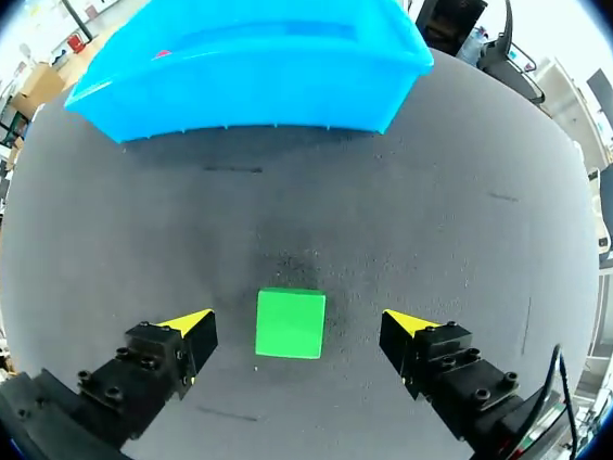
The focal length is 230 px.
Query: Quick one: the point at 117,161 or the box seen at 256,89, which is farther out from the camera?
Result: The point at 117,161.
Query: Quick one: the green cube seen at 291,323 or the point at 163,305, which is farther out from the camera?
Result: The point at 163,305.
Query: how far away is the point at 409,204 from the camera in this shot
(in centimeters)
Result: 12.8 cm.
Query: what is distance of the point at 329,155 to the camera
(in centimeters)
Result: 13.2 cm.
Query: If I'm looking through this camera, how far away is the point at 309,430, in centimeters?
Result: 10.1 cm.
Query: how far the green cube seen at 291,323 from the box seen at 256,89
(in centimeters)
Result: 11.5 cm.
